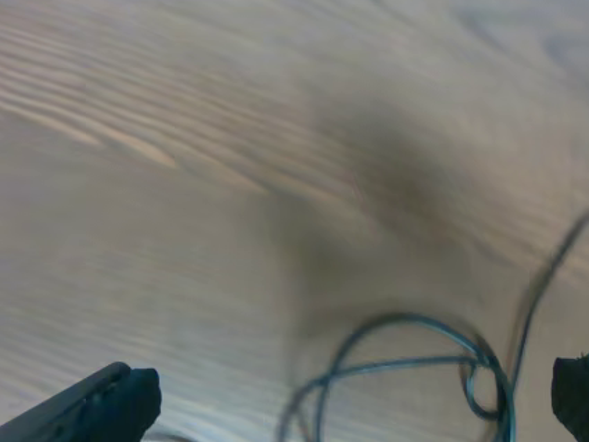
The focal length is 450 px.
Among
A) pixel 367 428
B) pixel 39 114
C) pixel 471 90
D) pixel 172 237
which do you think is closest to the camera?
pixel 367 428

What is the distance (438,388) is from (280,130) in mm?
238

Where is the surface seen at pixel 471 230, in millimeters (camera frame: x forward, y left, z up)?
(356, -147, -8)

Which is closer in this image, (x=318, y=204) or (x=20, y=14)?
(x=318, y=204)

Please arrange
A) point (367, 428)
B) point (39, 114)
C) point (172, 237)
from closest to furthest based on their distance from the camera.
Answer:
point (367, 428) → point (172, 237) → point (39, 114)

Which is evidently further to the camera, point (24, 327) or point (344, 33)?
point (344, 33)

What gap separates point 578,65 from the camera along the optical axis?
42.6 centimetres

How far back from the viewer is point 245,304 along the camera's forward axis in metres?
0.328

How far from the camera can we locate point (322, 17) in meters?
0.429

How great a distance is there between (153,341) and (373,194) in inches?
7.70

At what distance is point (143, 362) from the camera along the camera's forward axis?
31.2 centimetres

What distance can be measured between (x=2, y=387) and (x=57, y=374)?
3.1cm

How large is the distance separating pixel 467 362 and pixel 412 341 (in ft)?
0.146

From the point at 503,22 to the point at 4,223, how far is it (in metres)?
0.476

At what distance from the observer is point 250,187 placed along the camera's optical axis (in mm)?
362

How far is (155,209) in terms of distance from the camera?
0.352 metres

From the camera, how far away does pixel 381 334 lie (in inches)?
12.74

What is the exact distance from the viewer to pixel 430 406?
30.6cm

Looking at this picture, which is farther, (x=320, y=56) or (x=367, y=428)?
(x=320, y=56)

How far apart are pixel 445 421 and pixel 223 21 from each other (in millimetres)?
383

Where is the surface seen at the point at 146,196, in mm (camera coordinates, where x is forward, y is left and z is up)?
(356, 109, 18)

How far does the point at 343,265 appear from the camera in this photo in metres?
0.341

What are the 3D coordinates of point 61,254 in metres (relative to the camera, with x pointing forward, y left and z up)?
(0.337, 0.161, -0.024)
